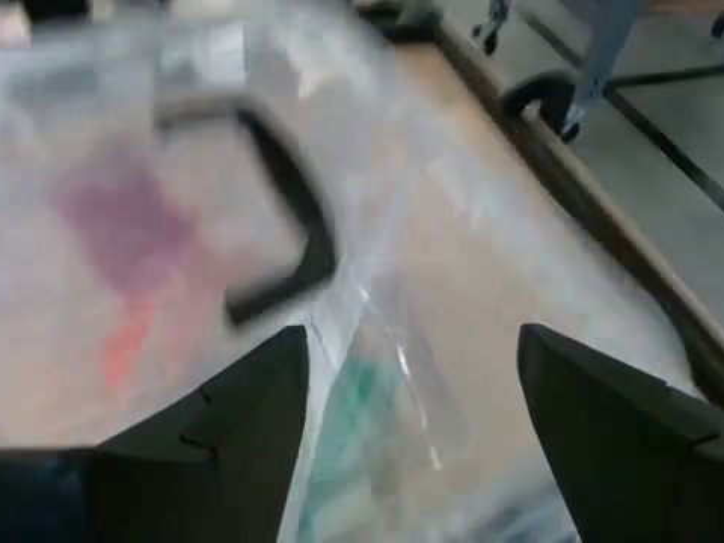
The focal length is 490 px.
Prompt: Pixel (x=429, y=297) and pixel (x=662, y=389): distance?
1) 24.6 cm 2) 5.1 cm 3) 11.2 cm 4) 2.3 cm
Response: 1

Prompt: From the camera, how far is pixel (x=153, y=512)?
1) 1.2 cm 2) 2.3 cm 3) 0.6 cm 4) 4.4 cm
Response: 4

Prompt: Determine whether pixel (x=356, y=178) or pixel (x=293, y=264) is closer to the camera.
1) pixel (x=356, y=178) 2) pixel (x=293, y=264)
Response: 2

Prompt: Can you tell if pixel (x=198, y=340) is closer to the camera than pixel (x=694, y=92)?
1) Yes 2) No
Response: 1

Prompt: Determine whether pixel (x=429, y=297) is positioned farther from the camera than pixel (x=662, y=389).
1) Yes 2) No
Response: 1

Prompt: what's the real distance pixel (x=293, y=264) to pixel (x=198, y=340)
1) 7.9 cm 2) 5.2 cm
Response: 1

